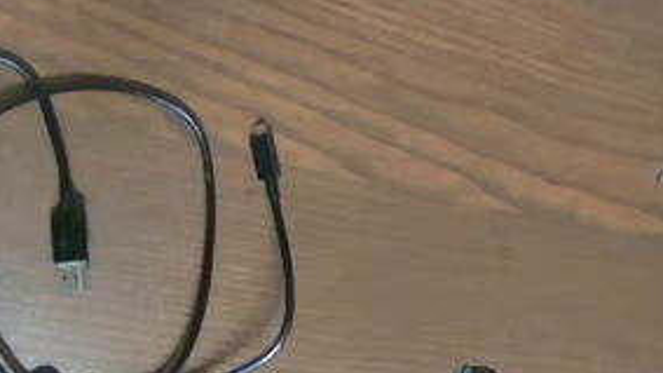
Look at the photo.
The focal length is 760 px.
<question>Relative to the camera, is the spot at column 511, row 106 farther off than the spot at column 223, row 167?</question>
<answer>yes</answer>
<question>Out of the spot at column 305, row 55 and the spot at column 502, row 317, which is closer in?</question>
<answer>the spot at column 305, row 55</answer>
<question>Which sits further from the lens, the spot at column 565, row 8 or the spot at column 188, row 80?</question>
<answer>the spot at column 565, row 8</answer>
